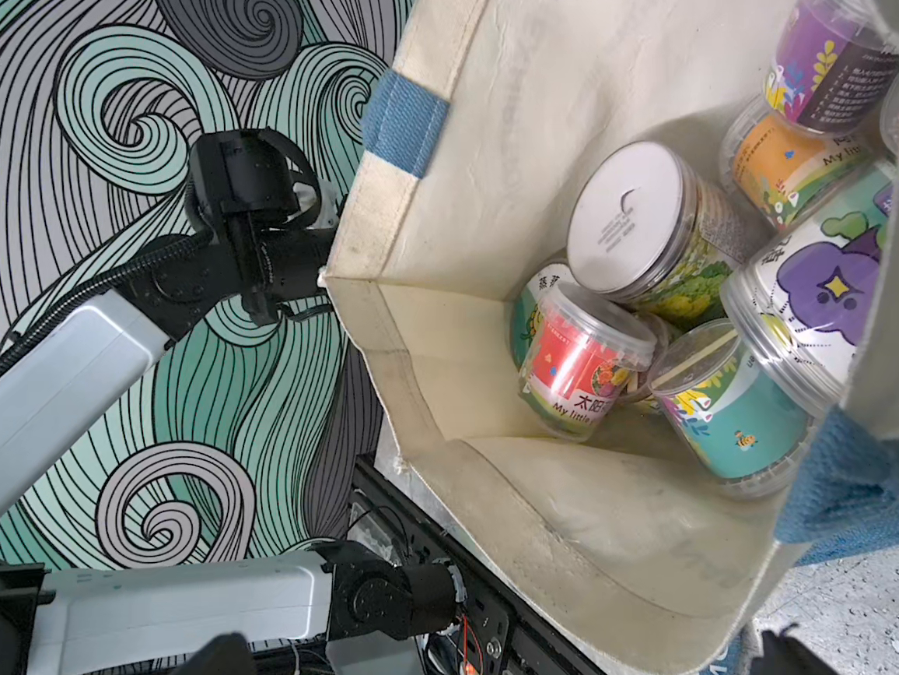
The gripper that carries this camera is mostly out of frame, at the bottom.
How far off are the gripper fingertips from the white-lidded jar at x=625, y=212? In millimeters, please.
~266 mm
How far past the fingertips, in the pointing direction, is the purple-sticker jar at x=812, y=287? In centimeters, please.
~16.0 cm
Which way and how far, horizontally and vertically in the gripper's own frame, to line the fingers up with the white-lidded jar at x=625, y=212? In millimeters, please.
Right 78 mm, up 28 mm
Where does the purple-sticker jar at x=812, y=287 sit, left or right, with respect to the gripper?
Right
